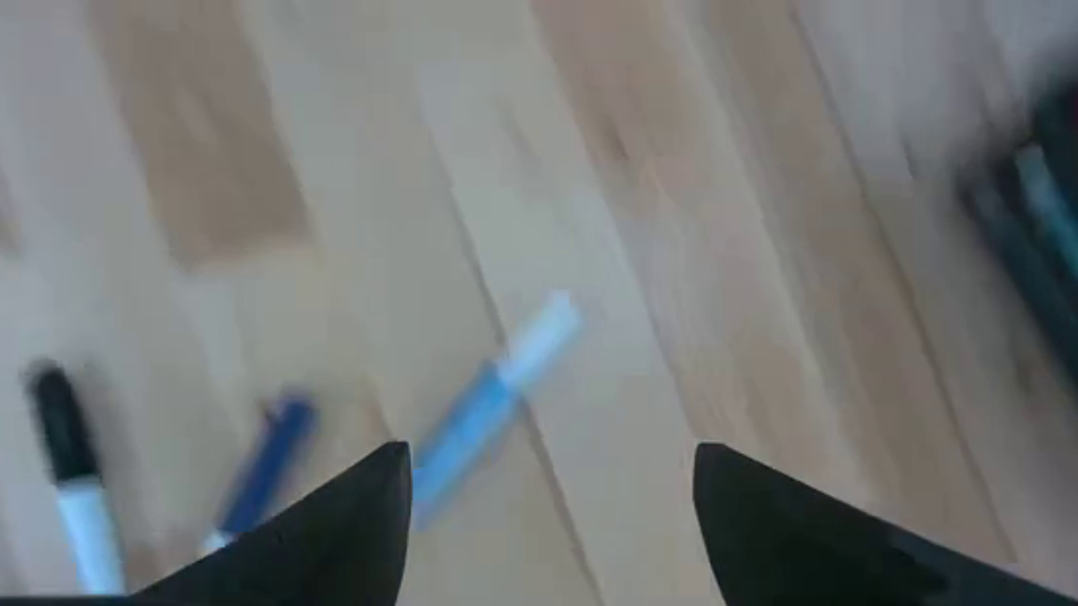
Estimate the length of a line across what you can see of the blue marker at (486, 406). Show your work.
Real size ≈ 1.7 cm
Endpoints: (466, 388), (509, 425)
Size in pixels = √((509 − 466)² + (425 − 388)²) = 57 px
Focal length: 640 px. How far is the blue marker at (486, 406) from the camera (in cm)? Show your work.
Depth = focal length × real size ÷ size in pixels = 640 × 1.7 ÷ 57 = 19.1 cm
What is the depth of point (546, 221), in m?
0.20
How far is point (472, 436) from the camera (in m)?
0.19
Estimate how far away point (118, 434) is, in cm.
19.8
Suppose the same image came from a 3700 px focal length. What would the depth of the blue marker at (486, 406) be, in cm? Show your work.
Depth = focal length × real size ÷ size in pixels = 3700 × 1.7 ÷ 57 = 110.4 cm
